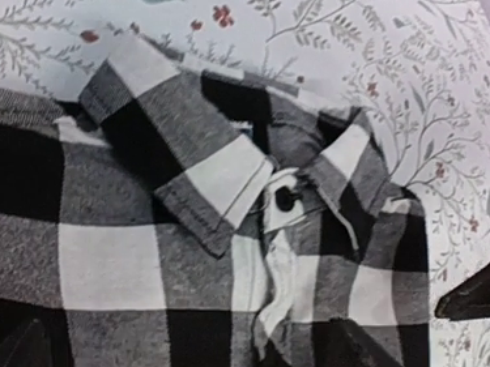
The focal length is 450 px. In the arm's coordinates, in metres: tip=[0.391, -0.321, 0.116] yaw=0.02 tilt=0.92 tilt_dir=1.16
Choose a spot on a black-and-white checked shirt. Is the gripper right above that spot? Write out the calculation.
Black-and-white checked shirt: pixel (184, 239)
Where the gripper would land: (106, 322)
Gap right in the image ≈ 0.034 m
Gap up in the image ≈ 0.031 m
Image right, in the arm's axes = (cos(yaw), sin(yaw)) = (cos(0.02), sin(0.02)) = (1.000, 0.020)
Image up, in the arm's axes = (-sin(yaw), cos(yaw)) = (-0.020, 1.000)
Move = gap right × image right + gap up × image up = 0.034 × (1.000, 0.020) + 0.031 × (-0.020, 1.000) = (0.033, 0.032) m
Target = tip + move = (0.391, -0.321) + (0.033, 0.032) = (0.424, -0.289) m
Length of the move = √(0.033² + 0.032²) = 0.046 m
Lined up (within 0.02 m)? 0.046 ≥ 0.02, so no
